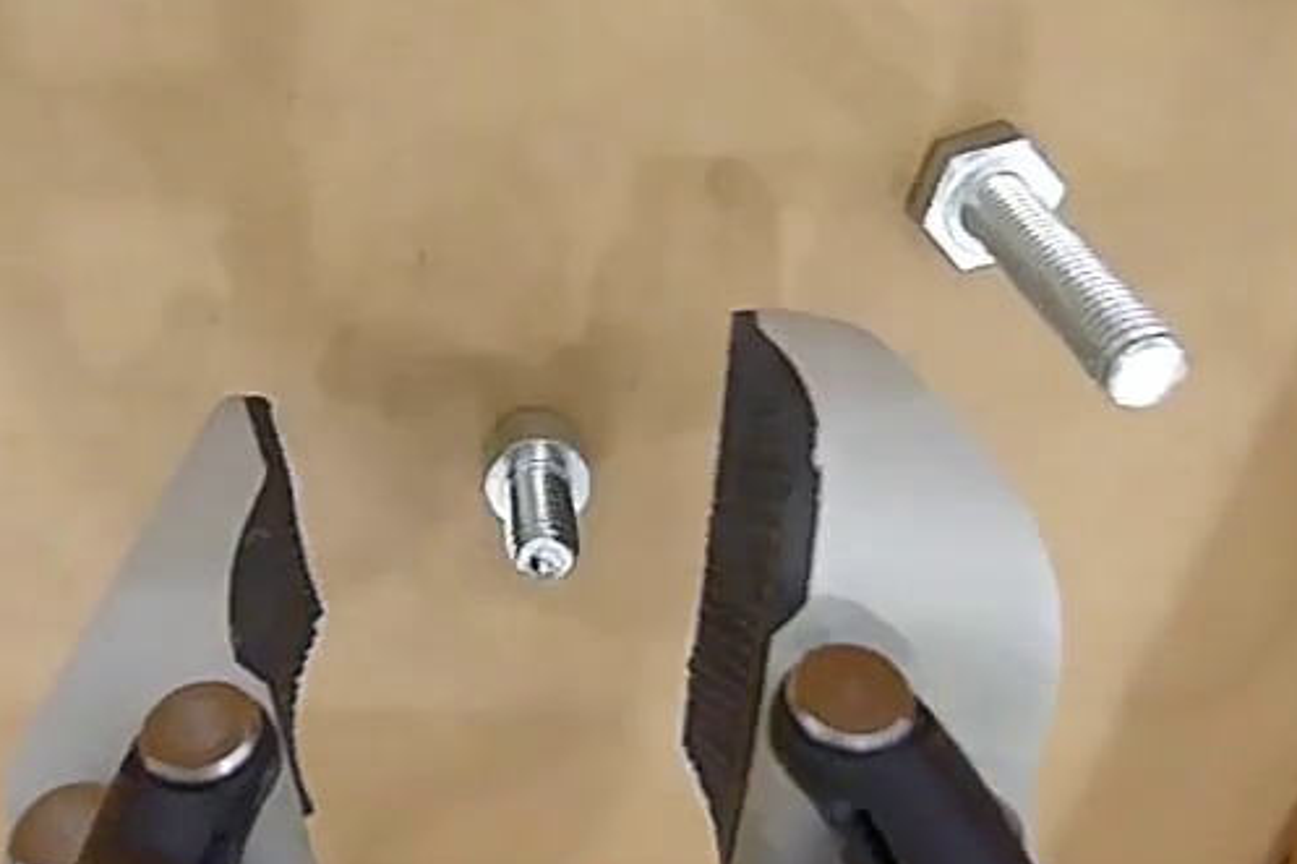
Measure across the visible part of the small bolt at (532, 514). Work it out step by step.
True size ≈ 1.8 cm
Opposite edges: (524, 575), (547, 412)
Size in the image = √((547 − 524)² + (575 − 412)²) = 165 px
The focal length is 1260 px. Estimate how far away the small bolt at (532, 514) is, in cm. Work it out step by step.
Depth = focal length × true size / size in the image = 1260 × 1.8 / 165 = 13.7 cm
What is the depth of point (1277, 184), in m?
0.137
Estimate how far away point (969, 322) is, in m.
0.143
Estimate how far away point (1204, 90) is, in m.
0.130
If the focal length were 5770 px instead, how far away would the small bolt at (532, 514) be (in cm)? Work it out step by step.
Depth = focal length × true size / size in the image = 5770 × 1.8 / 165 = 62.9 cm
